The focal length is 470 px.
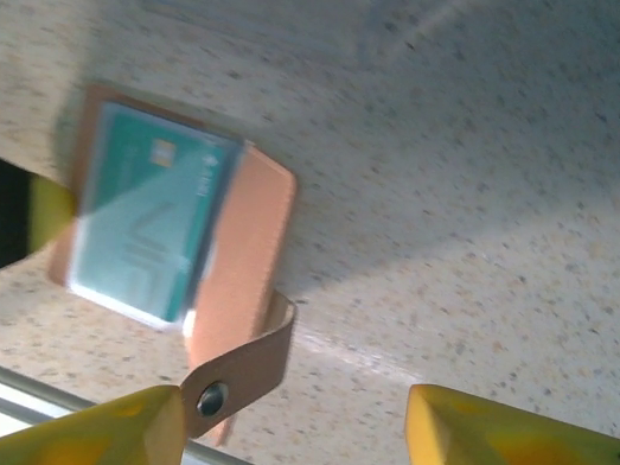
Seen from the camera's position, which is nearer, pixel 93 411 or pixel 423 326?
pixel 93 411

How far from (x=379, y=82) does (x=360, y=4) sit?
0.034m

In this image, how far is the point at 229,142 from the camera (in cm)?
21.2

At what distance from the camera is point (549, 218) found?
21.1cm

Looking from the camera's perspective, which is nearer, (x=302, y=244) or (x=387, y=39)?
(x=387, y=39)

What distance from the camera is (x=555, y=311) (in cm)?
21.8

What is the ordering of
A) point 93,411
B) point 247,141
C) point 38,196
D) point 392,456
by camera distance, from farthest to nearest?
point 392,456 > point 247,141 > point 38,196 > point 93,411

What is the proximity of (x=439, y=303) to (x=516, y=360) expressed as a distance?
0.046 meters

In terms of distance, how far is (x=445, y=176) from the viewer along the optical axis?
0.211m

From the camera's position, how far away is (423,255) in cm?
21.8

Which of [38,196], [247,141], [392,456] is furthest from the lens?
[392,456]

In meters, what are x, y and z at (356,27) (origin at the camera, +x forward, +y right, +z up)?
(0.201, 0.020, 0.088)

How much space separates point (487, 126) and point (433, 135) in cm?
2.3

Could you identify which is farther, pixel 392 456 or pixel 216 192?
pixel 392 456

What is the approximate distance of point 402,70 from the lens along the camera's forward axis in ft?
0.668

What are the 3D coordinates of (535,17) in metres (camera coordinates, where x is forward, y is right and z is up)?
(0.196, 0.093, 0.089)

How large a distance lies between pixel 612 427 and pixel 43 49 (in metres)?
0.327

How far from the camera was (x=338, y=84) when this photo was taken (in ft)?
0.678

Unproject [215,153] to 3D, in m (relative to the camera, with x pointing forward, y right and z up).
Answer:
(0.204, -0.042, 0.035)

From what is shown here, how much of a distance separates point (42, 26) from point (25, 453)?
214 mm

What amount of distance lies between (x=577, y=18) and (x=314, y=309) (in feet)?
0.551

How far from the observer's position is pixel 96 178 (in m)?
0.212

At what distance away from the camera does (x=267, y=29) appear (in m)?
0.204
